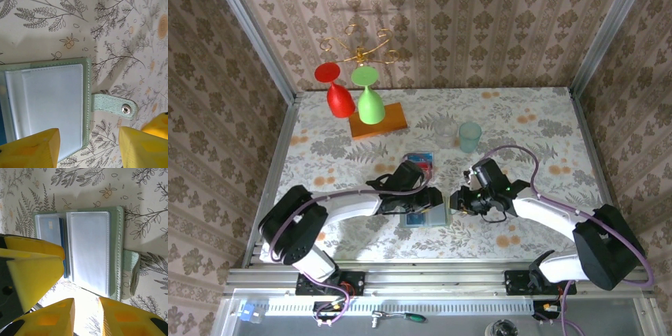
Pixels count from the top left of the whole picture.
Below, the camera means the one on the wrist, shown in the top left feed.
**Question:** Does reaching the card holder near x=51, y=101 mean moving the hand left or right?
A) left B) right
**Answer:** A

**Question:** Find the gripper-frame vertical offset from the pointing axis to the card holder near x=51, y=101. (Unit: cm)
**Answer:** 1.0 centimeters up

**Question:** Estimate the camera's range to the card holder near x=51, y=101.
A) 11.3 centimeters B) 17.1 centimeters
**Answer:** A

